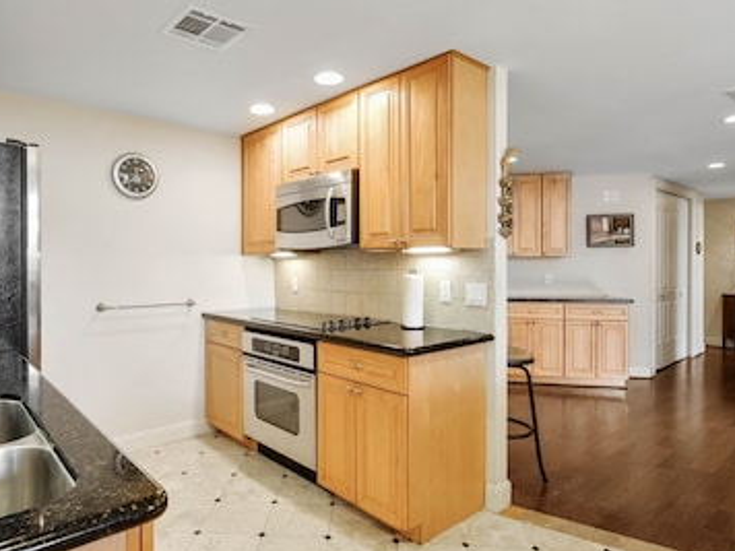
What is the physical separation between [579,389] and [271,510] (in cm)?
395

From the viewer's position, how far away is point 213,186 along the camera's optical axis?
12.1ft

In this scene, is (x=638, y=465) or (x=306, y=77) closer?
(x=306, y=77)

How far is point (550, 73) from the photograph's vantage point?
2.81 metres

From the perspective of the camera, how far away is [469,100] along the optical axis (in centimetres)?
255

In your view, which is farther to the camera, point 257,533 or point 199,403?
point 199,403

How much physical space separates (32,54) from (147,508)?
2.49m

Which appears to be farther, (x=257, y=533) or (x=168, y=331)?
(x=168, y=331)

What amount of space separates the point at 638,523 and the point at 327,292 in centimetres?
224

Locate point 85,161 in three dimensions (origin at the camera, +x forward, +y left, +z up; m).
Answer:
(3.05, 1.80, 0.71)

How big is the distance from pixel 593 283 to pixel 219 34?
17.2ft

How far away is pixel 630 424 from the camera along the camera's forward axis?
415 cm

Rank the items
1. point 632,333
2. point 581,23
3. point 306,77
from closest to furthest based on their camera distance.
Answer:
point 581,23 < point 306,77 < point 632,333

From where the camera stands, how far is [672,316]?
666cm

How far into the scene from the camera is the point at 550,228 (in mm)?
5844

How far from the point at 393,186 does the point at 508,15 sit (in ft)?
3.02

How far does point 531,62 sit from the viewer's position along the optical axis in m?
2.66

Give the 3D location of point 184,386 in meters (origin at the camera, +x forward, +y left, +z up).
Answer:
(3.49, 1.34, -0.81)

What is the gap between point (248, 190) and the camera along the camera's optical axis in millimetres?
3761

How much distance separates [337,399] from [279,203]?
1446mm

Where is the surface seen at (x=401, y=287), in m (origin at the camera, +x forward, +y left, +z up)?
(3.09, -0.19, -0.08)

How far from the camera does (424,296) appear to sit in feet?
9.46

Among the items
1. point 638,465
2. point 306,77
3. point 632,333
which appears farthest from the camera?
point 632,333
